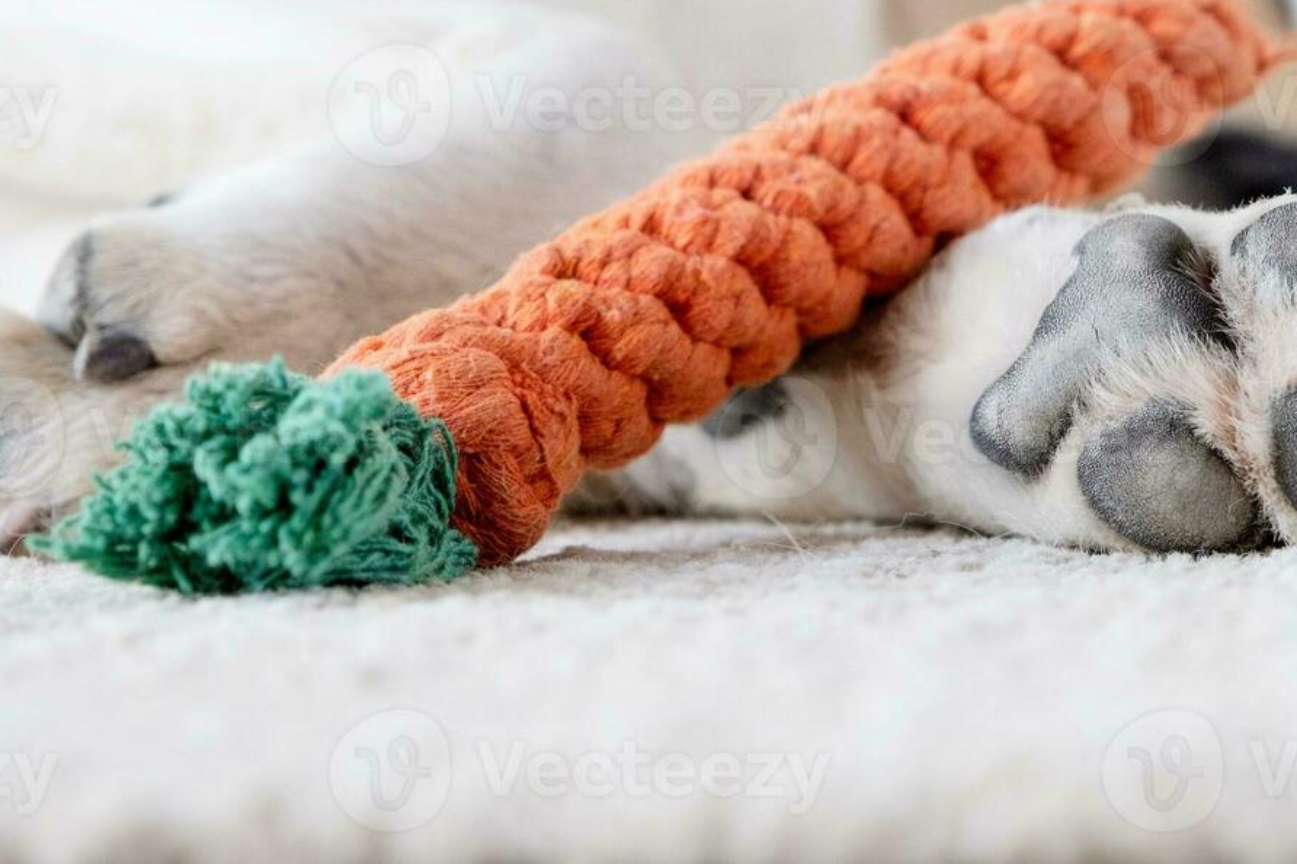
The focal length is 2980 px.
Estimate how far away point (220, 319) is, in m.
0.461
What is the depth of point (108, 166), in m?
0.586
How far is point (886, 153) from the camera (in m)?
0.447
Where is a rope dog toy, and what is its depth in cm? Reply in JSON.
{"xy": [655, 300], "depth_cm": 41.9}
